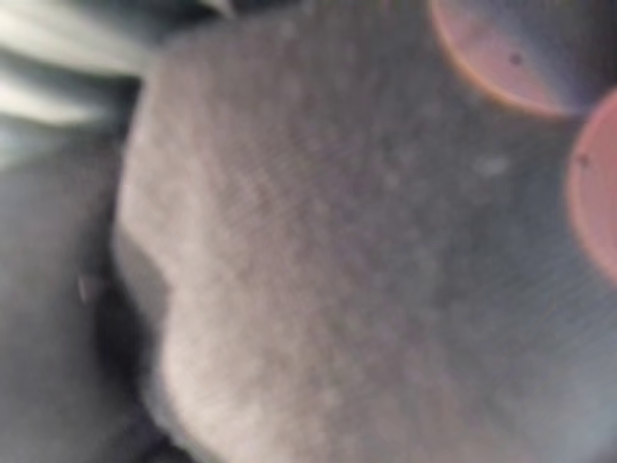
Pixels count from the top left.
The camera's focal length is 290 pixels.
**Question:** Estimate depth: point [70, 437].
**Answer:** It's roughly 54 millimeters from the lens.

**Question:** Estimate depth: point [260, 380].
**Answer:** It's roughly 49 millimeters from the lens.

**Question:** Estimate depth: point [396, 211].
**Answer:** It's roughly 44 millimeters from the lens.

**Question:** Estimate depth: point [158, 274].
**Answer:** It's roughly 55 millimeters from the lens.

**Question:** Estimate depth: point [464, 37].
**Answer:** It's roughly 41 millimeters from the lens.

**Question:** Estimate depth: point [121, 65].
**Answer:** It's roughly 53 millimeters from the lens.

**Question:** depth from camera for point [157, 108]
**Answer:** Maybe 54 millimeters.

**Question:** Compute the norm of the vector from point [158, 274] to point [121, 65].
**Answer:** About 39 millimeters, straight-line.

